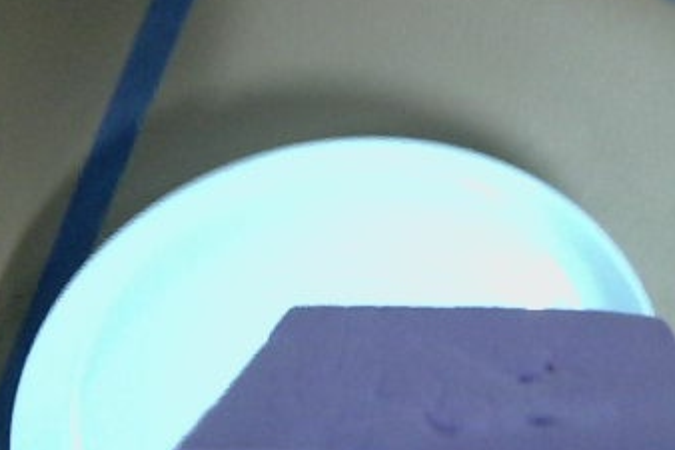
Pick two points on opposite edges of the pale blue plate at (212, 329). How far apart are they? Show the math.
Physical size ≈ 17.6 cm
Edge pixels: (10, 447), (548, 186)
Size in the image = √((548 − 10)² + (447 − 186)²) = 598 px
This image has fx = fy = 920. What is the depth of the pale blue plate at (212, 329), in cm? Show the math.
Distance = focal length × physical size ÷ size in the image = 920 × 17.6 ÷ 598 = 27.1 cm
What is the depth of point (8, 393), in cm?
28.5
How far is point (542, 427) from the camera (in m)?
0.114
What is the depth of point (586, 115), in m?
0.287
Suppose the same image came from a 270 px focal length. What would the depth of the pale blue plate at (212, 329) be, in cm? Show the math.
Distance = focal length × physical size ÷ size in the image = 270 × 17.6 ÷ 598 = 7.9 cm
